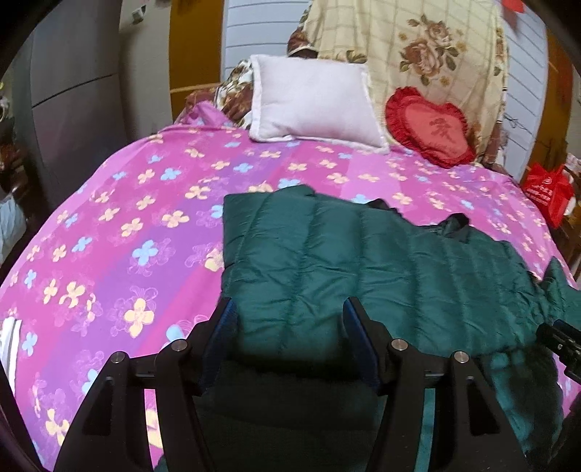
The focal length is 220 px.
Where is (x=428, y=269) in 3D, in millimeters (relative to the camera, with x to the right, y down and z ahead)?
(121, 23, 169)

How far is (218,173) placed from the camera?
0.389 m

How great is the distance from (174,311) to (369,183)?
1.251ft

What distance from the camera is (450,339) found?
124 mm

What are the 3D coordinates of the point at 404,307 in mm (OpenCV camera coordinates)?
(84, 47, 145)

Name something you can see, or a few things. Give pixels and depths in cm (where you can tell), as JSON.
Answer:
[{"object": "rose-patterned blanket", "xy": [417, 55]}, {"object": "pink flowered sheet", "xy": [145, 225], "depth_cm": 26.9}, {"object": "red heart-shaped cushion", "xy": [428, 127], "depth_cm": 66.6}, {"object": "pink flowered bedspread", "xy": [127, 225], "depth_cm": 26.7}, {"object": "grey wardrobe", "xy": [72, 109]}, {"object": "white pillow", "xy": [312, 98], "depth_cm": 53.4}]

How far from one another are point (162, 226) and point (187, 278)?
0.107 m

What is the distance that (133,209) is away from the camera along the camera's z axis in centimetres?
29.6

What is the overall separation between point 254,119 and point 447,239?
54.9cm

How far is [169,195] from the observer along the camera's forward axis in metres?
0.326

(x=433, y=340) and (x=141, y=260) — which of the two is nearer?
(x=433, y=340)

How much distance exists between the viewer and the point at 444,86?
23.54 inches

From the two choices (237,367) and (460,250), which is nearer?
(237,367)

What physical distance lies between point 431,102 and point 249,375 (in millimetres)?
1071

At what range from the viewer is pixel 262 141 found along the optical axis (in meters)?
0.520

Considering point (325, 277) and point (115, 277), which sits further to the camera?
point (115, 277)

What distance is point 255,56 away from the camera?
0.559 metres

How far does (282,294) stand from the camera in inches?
6.01
